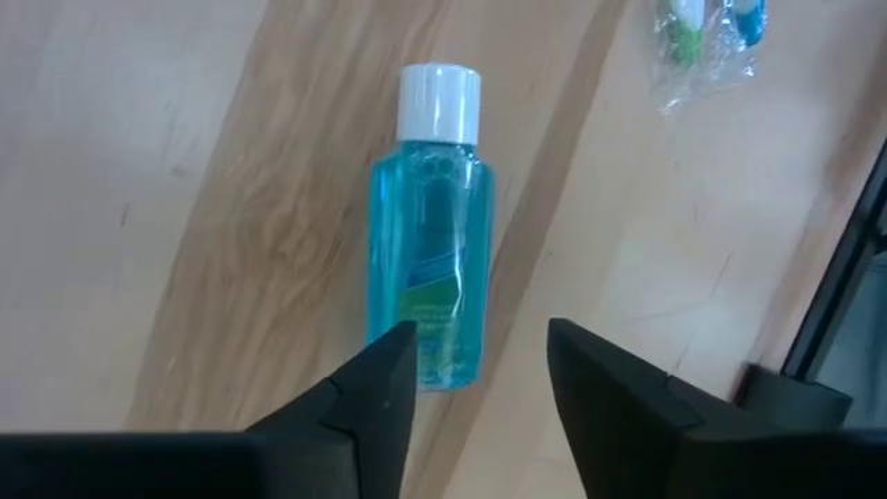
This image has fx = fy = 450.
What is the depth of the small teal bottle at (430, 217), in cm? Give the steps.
True size: about 9.0 cm
Opposite edges: (424, 390), (437, 63)
Apparent size = sqrt((437 - 424)^2 + (390 - 63)^2) = 327 px
Distance = focal length * true size / apparent size = 450 * 9.0 / 327 = 12.4 cm
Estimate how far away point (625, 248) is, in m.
0.16
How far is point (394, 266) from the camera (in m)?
0.12
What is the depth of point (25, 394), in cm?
12.1
